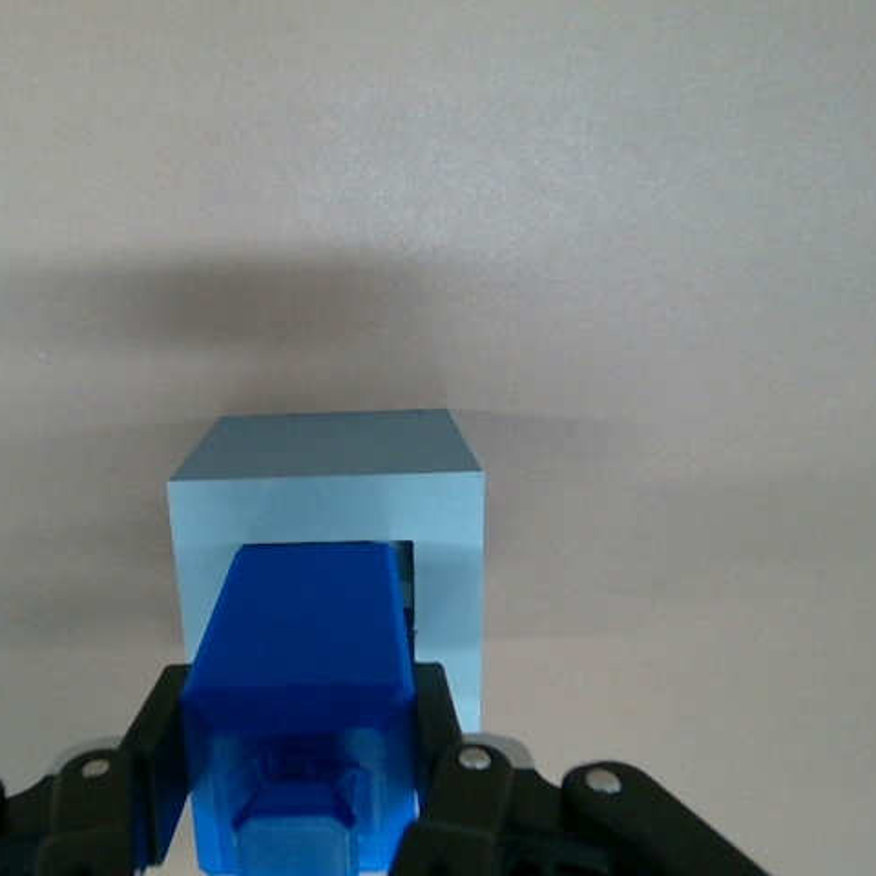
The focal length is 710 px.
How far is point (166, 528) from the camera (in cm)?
28.7
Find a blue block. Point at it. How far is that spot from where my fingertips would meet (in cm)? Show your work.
Where the fingertips would meet: at (309, 680), depth ≈ 15.5 cm
Blue block: at (298, 694), depth ≈ 12.9 cm
Forward = object depth − fingertip depth = 12.9 − 15.5 = -2.6 cm
Right of the fingertips ≈ 0.0 cm
Down from the fingertips ≈ -0.6 cm
Distance = √(forward² + right² + down²) = √((-2.6)² + 0.0² + (-0.6)²) = 2.7 cm
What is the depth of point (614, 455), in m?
0.279
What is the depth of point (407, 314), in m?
0.264
